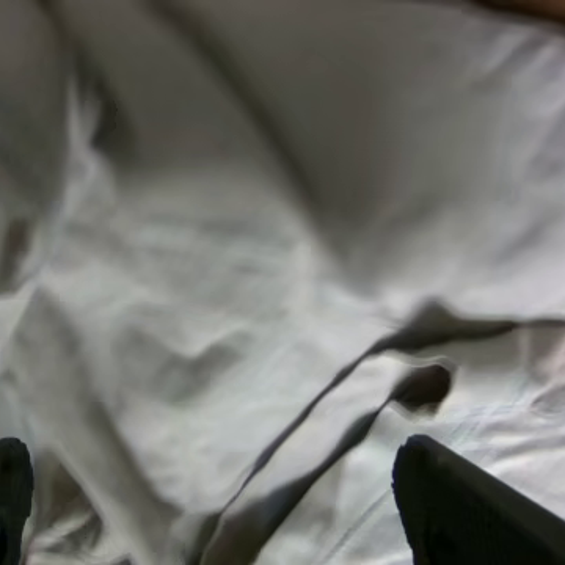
<question>The gripper needs to line up with the cloth seen at 195,179; what side-to-side move does that take?</question>
<answer>4 mm to the left</answer>
<question>Should the gripper go up or down in the onboard camera view so it's aimed squarely at the cloth seen at 195,179?
a) up
b) down</question>
<answer>a) up</answer>
<question>Along the approach axis only, how far from the fingertips to the cloth seen at 195,179?
a) 100 mm
b) 58 mm</question>
<answer>b) 58 mm</answer>
